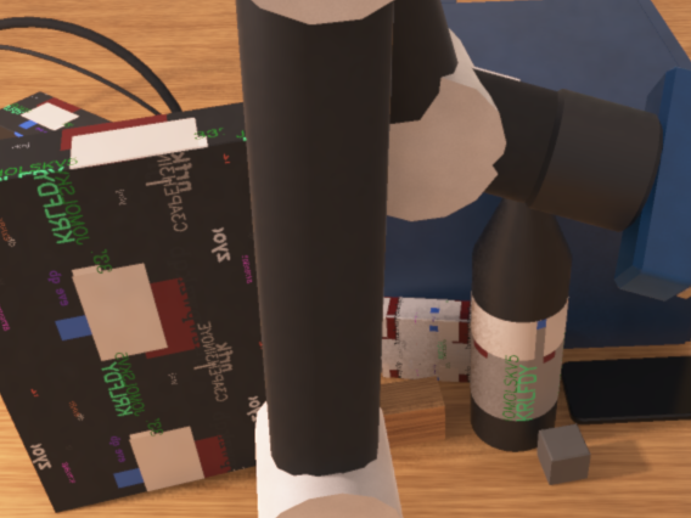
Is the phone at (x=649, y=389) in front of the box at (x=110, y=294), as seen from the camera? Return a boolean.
false
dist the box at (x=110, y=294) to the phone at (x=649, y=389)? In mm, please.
474mm
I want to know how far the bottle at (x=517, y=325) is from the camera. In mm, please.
643mm
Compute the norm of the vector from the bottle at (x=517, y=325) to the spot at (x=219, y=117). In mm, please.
266mm
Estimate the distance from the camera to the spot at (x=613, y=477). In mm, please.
703mm
